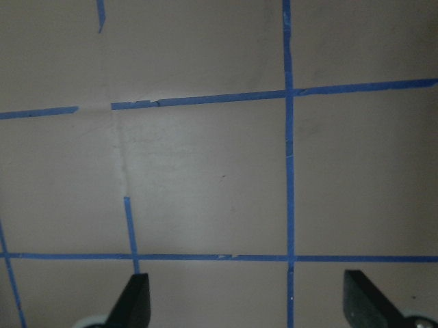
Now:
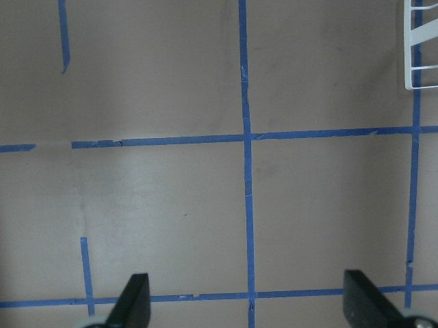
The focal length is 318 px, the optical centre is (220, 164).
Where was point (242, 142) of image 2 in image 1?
[284, 99]
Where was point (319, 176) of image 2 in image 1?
[369, 135]
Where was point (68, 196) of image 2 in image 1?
[110, 157]
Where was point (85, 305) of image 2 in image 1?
[131, 260]
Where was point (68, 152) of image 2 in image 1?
[109, 114]
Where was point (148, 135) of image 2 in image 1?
[185, 94]
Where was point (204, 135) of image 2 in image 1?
[243, 92]
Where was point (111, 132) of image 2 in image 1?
[148, 91]
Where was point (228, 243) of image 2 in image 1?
[268, 205]
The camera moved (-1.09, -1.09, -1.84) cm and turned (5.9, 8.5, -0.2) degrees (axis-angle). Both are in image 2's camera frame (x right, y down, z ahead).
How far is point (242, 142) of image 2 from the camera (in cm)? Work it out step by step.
Match in image 1: (284, 99)
Lens distortion: small
Corrected for the turn = (284, 99) rotated by (-5.9, -8.5, 0.2) degrees = (236, 134)
Parallax in y = 134 - 142 = -8 px, too small to triangulate
Estimated depth: about 45.1 cm
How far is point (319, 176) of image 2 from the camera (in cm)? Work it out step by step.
Match in image 1: (369, 135)
Lens distortion: small
Corrected for the turn = (369, 135) rotated by (-5.9, -8.5, 0.2) degrees = (314, 169)
Parallax in y = 169 - 176 = -7 px, too small to triangulate
Estimated depth: about 45.7 cm
